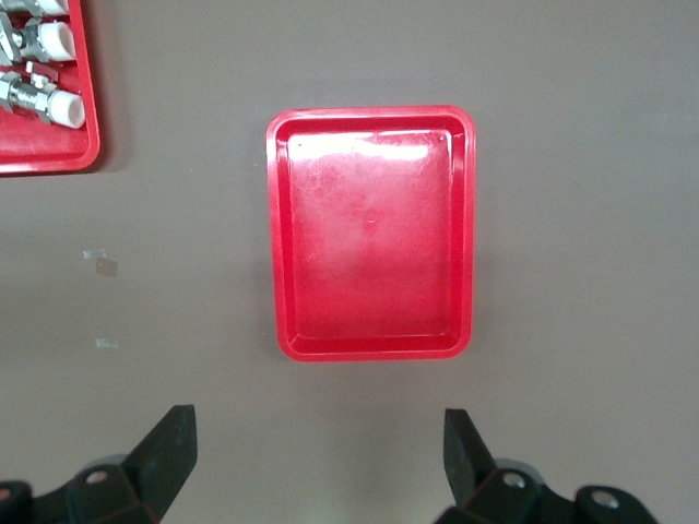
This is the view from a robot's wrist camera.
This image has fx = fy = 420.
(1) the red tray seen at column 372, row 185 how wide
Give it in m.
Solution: 0.262 metres
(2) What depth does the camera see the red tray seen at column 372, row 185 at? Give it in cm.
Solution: 56.9 centimetres
